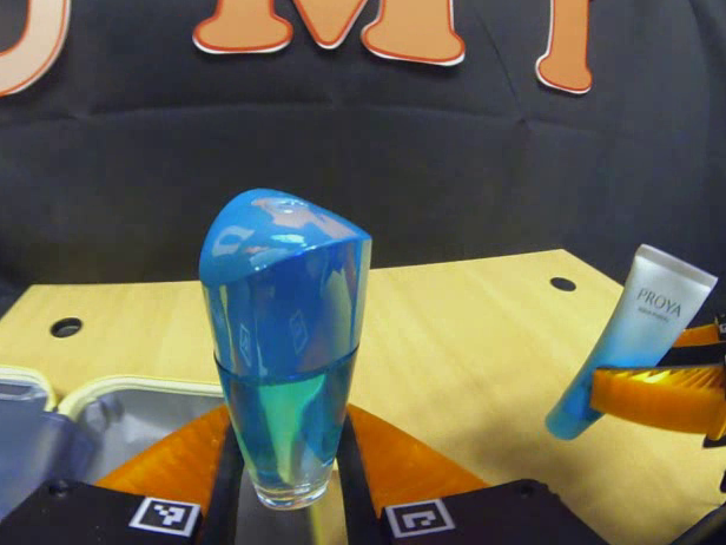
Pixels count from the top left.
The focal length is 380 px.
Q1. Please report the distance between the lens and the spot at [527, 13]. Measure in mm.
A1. 427 millimetres.

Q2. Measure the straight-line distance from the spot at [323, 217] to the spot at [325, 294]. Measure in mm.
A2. 20 millimetres.

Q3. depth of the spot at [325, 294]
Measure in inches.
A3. 3.2 inches.

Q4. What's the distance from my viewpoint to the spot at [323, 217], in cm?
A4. 8.3 centimetres.

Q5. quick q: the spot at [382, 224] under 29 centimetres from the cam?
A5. No.

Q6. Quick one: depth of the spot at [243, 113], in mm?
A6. 431 millimetres.

